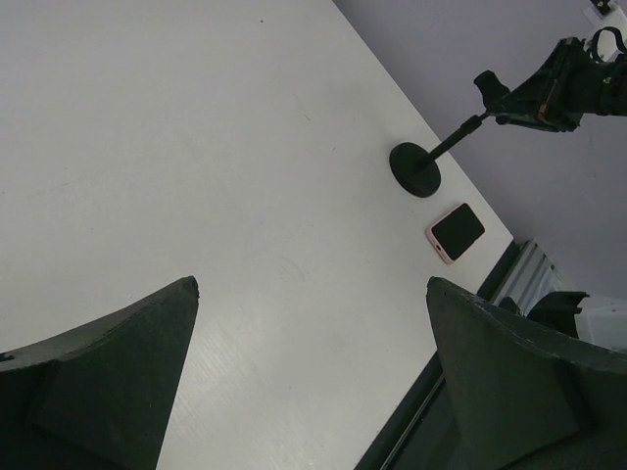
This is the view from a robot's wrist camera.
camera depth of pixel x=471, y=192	79cm
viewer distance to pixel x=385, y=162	69cm
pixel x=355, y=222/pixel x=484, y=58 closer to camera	pixel x=355, y=222
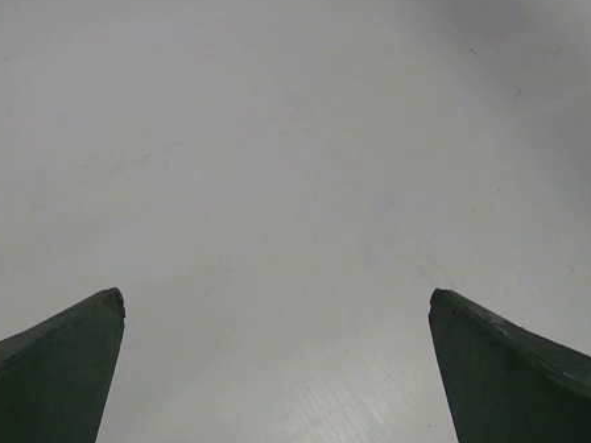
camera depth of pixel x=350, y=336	41cm
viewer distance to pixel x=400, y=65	55cm
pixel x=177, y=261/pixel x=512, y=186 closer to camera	pixel x=177, y=261
